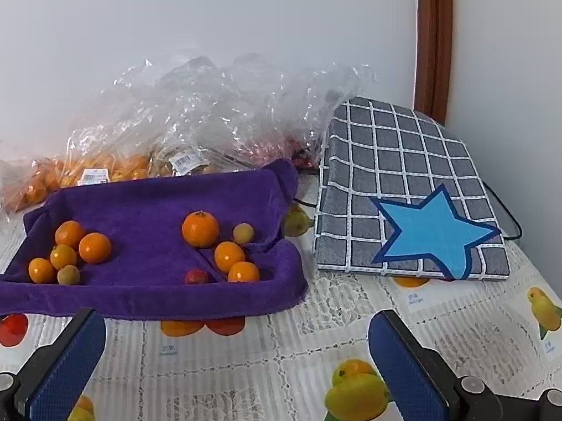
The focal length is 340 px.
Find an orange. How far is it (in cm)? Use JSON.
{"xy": [201, 226], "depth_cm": 38.5}
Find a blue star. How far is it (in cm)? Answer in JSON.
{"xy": [428, 229], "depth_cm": 35.5}
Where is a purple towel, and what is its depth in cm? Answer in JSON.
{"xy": [142, 259], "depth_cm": 39.1}
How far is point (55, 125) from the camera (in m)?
0.571
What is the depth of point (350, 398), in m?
0.236
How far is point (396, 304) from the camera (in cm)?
30.3
